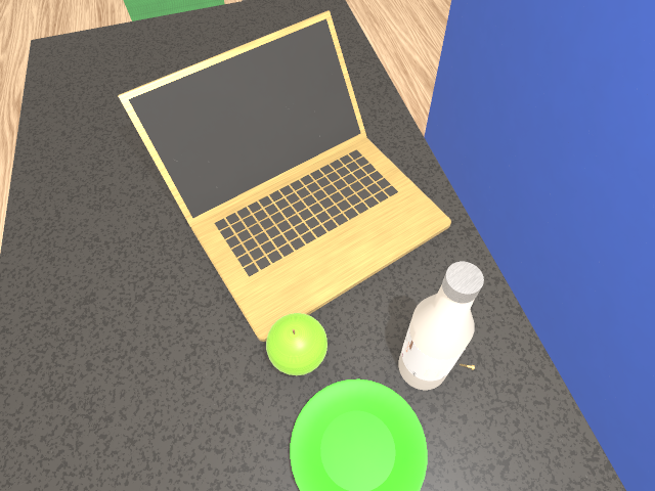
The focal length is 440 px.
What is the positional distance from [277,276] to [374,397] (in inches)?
8.10

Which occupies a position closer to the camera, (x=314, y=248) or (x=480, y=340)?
(x=480, y=340)

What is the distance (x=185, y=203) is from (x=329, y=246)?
220 millimetres

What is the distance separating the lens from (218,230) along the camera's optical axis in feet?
2.16

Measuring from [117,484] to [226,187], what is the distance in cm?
40.5

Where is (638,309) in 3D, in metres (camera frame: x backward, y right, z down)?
(-0.819, 0.575, 0.118)

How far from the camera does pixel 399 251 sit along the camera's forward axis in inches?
24.77

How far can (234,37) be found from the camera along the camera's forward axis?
945 mm

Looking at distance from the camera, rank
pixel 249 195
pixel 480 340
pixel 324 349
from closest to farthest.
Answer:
pixel 324 349, pixel 480 340, pixel 249 195

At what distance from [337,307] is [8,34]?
8.009 feet

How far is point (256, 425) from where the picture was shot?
52.1cm

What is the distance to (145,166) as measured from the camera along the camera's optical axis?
29.57 inches

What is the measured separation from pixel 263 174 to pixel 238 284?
0.19 m

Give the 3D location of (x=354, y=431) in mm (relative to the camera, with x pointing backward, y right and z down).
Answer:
(-510, 31, 214)

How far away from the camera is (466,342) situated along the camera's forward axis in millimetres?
419

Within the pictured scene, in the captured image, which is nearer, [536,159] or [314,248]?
[314,248]

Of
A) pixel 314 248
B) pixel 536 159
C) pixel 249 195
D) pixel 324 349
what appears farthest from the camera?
pixel 536 159

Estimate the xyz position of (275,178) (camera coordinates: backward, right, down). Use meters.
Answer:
(-0.703, -0.082, -0.107)

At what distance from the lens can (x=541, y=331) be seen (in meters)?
1.16

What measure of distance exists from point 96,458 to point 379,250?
0.43m

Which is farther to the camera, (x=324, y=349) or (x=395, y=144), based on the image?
(x=395, y=144)

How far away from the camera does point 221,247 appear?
643 millimetres

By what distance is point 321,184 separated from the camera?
69.9cm
